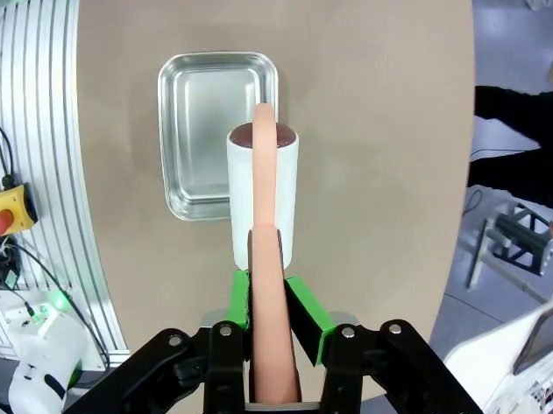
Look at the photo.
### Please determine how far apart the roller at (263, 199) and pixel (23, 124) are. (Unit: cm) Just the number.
54.4

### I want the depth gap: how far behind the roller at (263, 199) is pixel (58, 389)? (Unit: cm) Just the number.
24.4

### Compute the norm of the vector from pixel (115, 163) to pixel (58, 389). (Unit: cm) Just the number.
43.2

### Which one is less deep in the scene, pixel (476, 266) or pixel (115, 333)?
pixel (115, 333)

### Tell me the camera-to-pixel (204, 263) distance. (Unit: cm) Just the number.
43.2

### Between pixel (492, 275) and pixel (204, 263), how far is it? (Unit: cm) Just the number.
212.9

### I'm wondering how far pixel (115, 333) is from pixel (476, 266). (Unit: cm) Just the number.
193.1

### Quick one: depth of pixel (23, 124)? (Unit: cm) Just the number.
43.0

